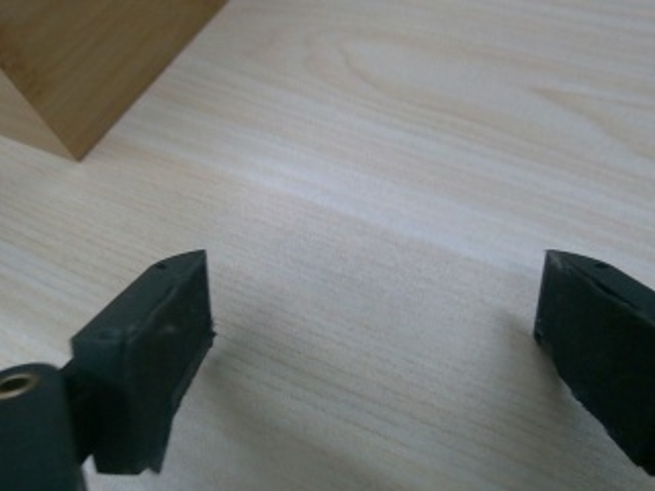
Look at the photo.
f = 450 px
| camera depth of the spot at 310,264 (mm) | 118 |
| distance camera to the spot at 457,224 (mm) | 121 |
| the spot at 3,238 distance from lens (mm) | 127 |
